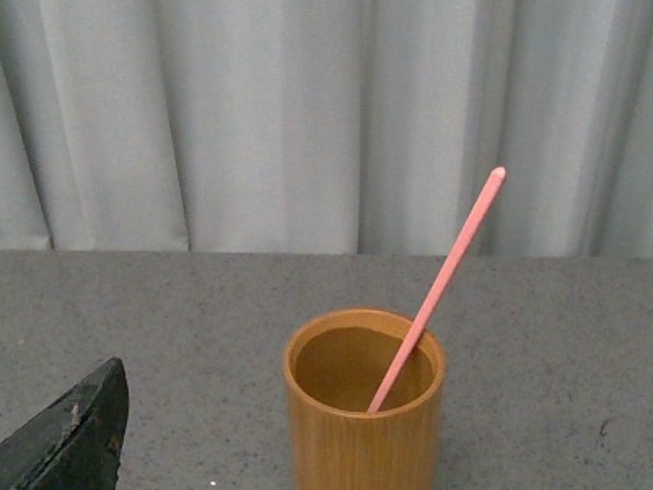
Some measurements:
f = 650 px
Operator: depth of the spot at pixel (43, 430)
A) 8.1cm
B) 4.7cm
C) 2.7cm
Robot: A) 8.1cm
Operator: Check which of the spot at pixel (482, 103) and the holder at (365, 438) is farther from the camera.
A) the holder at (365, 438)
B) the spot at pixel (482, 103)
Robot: B) the spot at pixel (482, 103)
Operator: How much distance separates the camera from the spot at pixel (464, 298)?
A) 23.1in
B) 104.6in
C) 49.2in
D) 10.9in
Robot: A) 23.1in
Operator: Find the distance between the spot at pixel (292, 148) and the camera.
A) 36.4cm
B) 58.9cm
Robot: B) 58.9cm
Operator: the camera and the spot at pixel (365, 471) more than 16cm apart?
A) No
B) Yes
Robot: B) Yes
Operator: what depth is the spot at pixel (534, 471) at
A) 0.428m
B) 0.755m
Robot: A) 0.428m
